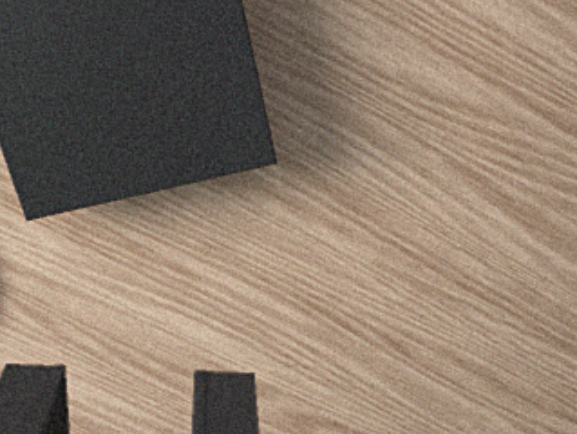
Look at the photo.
the spot at (x=301, y=429) farther than the box @ (x=116, y=66) by: 0.09 m
the spot at (x=393, y=351) depth estimate: 0.27 m
3D dist the box @ (x=116, y=66) to the spot at (x=393, y=351): 0.15 m
which nearer the spot at (x=94, y=26) vs the spot at (x=284, y=339): the spot at (x=94, y=26)
Euclidean the spot at (x=94, y=26)–the spot at (x=301, y=429): 0.18 m
